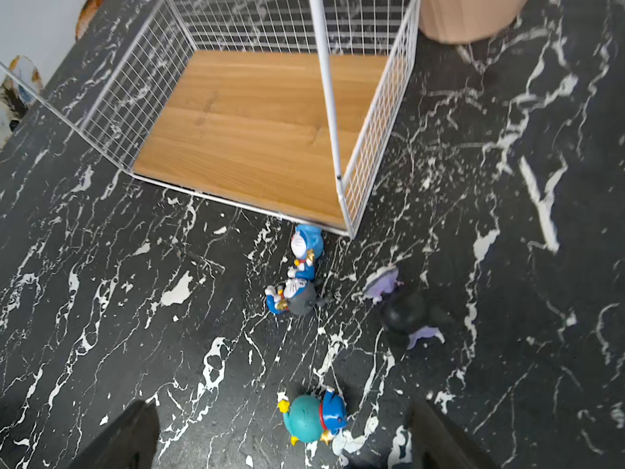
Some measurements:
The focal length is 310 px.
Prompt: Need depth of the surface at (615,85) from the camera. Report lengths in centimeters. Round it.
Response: Approximately 29 centimeters.

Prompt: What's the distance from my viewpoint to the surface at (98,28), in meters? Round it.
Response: Depth: 0.54 meters.

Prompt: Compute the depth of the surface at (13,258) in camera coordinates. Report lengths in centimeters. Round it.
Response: Close to 39 centimeters.

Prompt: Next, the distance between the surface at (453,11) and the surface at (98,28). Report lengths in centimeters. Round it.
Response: I get 60 centimeters.

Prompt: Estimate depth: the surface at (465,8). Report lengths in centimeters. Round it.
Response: The depth is 30 centimeters.

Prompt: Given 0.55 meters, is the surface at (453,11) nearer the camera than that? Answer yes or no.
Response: yes

